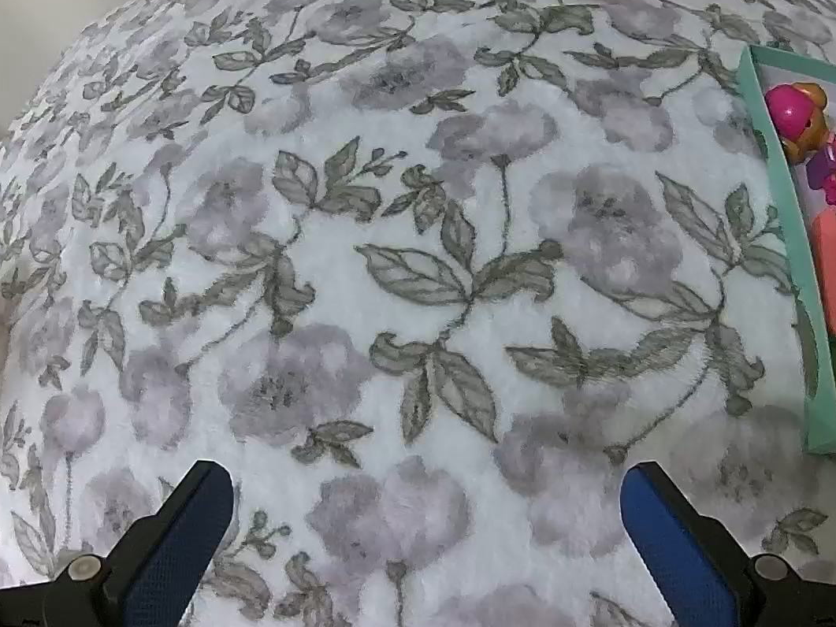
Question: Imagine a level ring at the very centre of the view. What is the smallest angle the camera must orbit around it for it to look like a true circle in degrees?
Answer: 25

